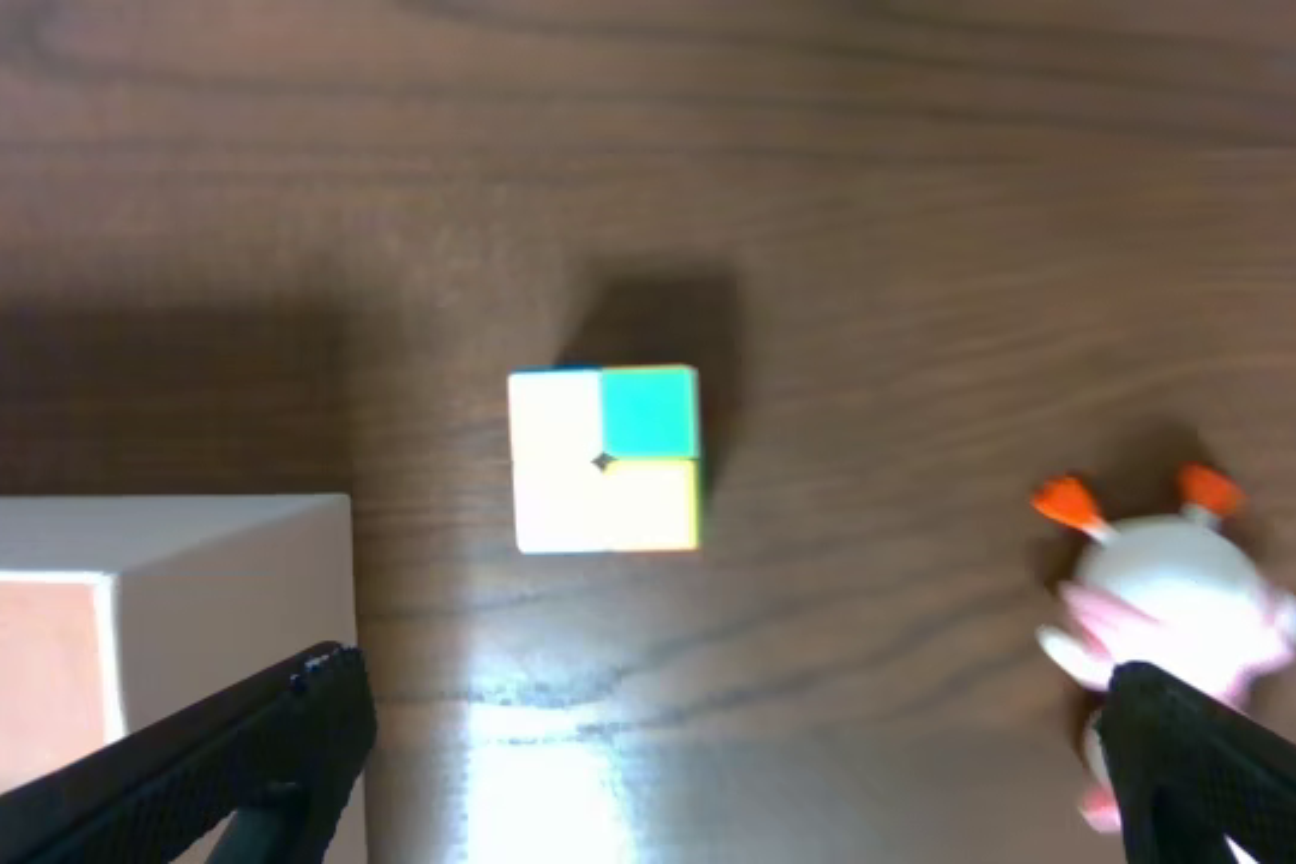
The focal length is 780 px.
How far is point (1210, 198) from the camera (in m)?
0.255
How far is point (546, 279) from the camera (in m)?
0.258
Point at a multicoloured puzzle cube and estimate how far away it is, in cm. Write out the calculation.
Pixel: (606, 421)
Edge pixels: (515, 462), (700, 457)
Size in the image = √((700 - 515)² + (462 - 457)²) = 185 px
Actual size ≈ 5.0 cm
Depth = focal length · actual size / size in the image = 780 · 5.0 / 185 = 21.1 cm
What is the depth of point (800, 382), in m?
0.260
